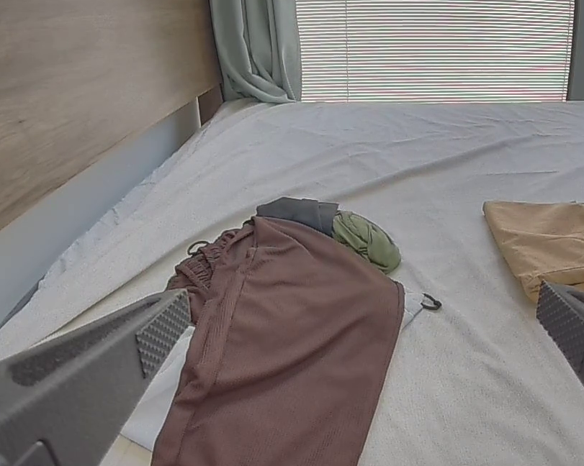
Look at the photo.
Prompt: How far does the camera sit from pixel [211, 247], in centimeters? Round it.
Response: 59 centimeters

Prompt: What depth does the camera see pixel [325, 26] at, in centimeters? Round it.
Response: 132 centimeters

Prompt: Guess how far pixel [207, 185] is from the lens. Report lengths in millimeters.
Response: 842 millimeters

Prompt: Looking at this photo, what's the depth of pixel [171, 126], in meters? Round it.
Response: 1.09 meters

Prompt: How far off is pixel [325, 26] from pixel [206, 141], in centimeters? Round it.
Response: 71 centimeters

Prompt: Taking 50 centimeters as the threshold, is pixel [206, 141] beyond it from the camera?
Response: yes

